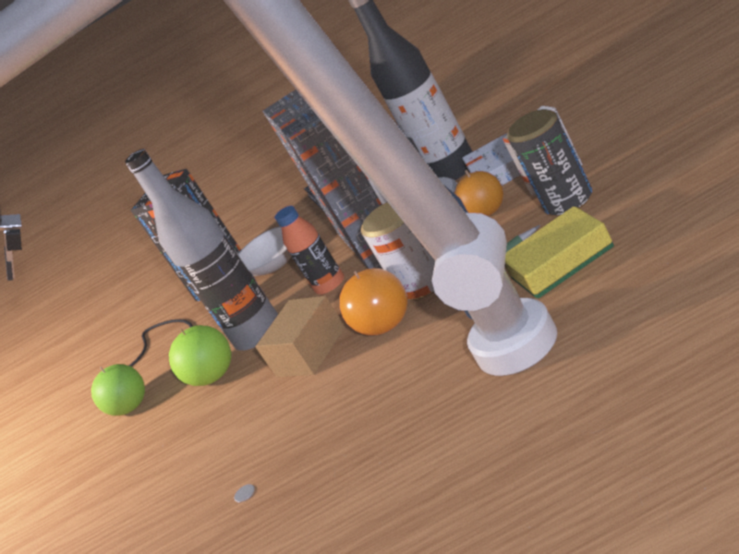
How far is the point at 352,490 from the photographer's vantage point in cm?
122.8

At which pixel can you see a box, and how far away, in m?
[300,337], 1.435 m

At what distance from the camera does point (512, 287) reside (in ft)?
4.062

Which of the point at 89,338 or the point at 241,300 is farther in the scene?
the point at 89,338

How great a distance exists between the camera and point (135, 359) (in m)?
1.715

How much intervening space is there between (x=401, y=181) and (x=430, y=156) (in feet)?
1.710

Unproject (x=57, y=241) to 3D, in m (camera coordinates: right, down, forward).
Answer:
(-0.617, -0.070, 2.318)

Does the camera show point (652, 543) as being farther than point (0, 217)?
No

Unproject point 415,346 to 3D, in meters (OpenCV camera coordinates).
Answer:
(0.054, 0.083, 1.388)

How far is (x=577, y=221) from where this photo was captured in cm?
136.5

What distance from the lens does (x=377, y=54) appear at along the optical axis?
160.0 cm

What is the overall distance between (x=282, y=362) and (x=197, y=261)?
0.177 metres

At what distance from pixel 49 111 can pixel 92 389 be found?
1814 millimetres

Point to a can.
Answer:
(550,162)

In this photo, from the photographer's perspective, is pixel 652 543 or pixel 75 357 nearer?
pixel 652 543

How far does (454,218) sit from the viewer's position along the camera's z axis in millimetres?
1183

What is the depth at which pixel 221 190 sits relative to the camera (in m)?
2.103

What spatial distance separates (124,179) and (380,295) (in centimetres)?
117.0

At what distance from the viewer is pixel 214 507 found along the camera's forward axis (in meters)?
1.327
